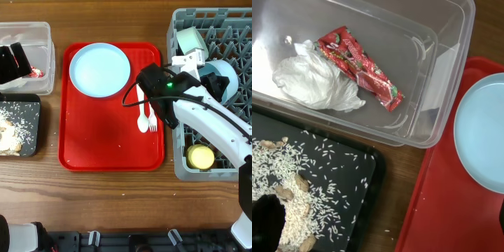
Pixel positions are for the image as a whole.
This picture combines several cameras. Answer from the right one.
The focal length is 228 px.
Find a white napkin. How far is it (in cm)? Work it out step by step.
Pixel: (318, 84)
Edges: (287, 58), (345, 112)
Size in pixels = sqrt((345 - 287)**2 + (112 - 58)**2) = 79 px
True size ~ 10.0 cm
Depth = focal length * true size / size in pixels = 228 * 10.0 / 79 = 28.9 cm
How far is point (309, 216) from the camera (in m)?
0.304
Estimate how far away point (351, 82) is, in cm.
30.6
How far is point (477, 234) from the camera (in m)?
0.344
